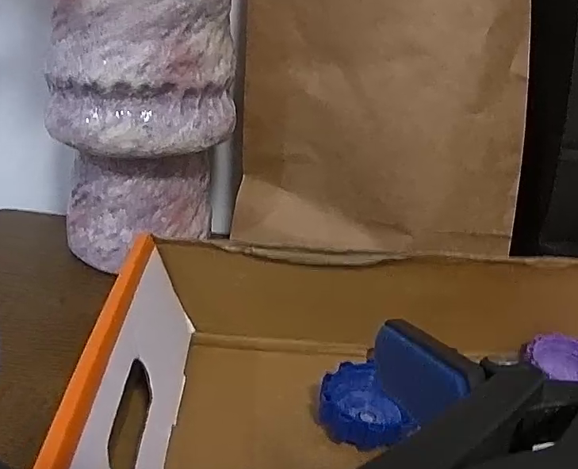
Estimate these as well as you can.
Distance from camera to the purple ribbed cap at 562,357 minus distance to the blue ribbed cap at 350,402: what is it?
Answer:
4.3 centimeters farther.
How far off is the brown paper bag at 381,78 from whoever took this picture?
Answer:
I'd say 38.9 centimeters.
whats closer to the camera point 204,63 or point 40,211
Answer:
Point 204,63 is closest.
whether point 60,268 is farther from the viewer than point 66,126
Answer:
Yes.
